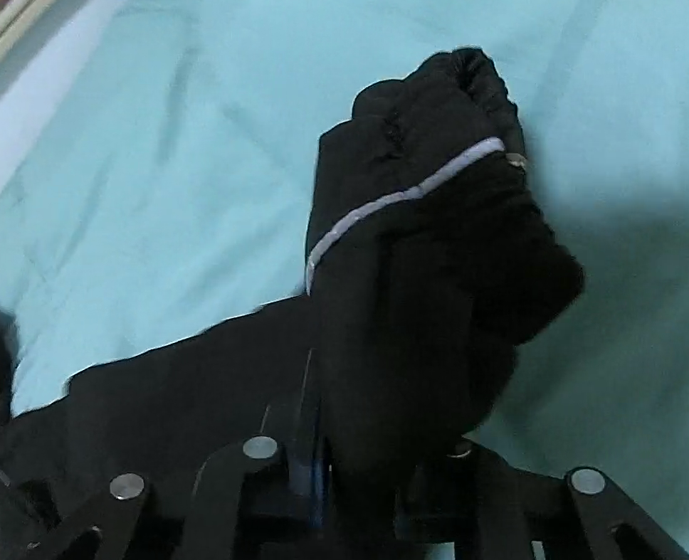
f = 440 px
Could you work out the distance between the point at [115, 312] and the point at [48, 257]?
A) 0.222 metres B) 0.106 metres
A
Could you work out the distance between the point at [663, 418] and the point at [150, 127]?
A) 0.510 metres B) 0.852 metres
A
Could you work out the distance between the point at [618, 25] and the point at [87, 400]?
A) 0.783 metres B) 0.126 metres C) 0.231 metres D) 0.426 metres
D
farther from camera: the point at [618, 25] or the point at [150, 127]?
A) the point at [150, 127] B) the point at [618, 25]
A
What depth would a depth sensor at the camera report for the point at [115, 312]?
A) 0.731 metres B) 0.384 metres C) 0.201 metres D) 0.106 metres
B
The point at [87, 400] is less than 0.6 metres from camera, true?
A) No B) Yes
B
